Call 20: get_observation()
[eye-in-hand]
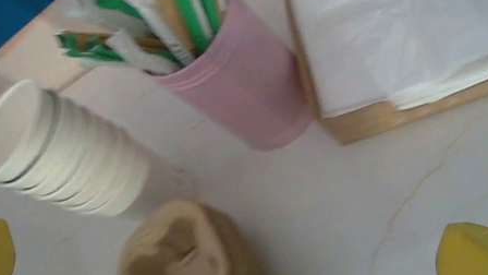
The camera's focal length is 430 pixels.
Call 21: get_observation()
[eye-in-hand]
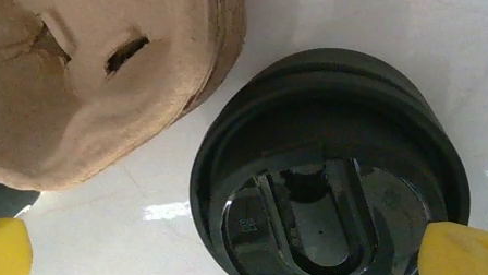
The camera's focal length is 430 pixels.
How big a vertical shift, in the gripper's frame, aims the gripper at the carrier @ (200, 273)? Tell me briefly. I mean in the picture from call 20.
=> 23 centimetres down relative to the gripper axis.
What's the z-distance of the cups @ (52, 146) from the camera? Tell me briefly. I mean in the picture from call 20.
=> About 33 centimetres from the camera.
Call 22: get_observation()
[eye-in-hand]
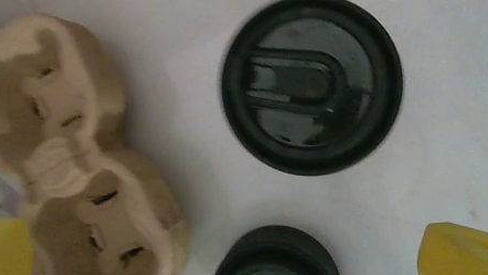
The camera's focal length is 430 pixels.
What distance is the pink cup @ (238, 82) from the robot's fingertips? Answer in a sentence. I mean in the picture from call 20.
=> I estimate 26 centimetres.
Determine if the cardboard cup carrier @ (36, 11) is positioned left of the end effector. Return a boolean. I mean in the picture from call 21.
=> true
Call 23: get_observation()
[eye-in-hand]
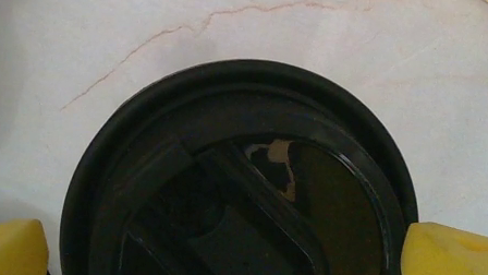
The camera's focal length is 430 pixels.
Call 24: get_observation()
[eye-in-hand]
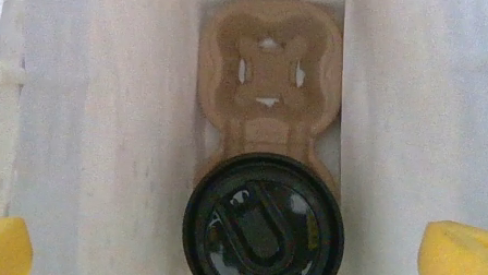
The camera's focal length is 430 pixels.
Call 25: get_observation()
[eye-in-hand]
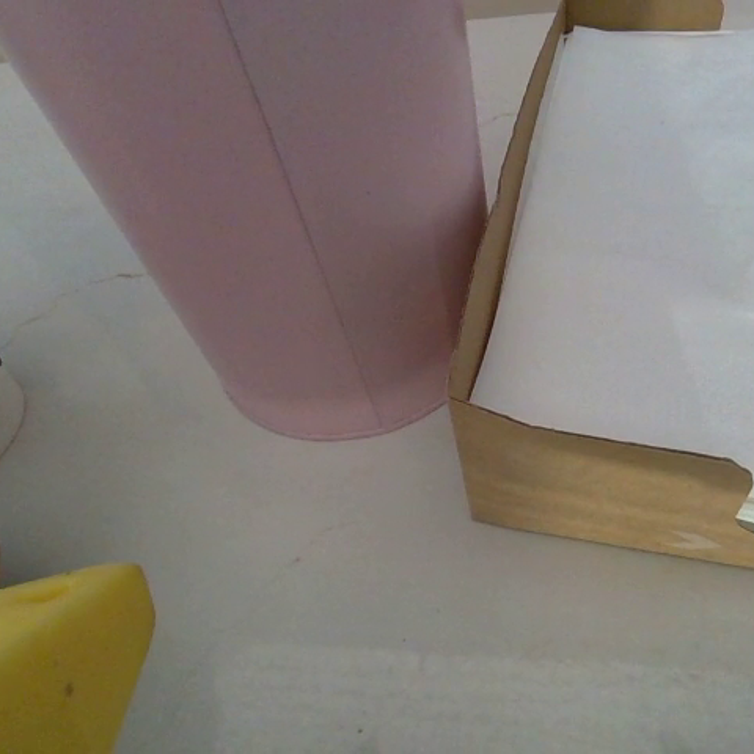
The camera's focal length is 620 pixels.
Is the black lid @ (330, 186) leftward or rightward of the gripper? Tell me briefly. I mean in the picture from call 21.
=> Going by the photo, right.
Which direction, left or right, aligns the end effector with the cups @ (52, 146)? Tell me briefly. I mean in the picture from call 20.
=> From what I can see, left.
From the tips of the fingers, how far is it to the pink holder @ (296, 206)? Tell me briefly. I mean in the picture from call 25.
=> approx 9 centimetres
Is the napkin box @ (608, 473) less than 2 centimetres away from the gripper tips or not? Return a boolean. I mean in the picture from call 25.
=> false
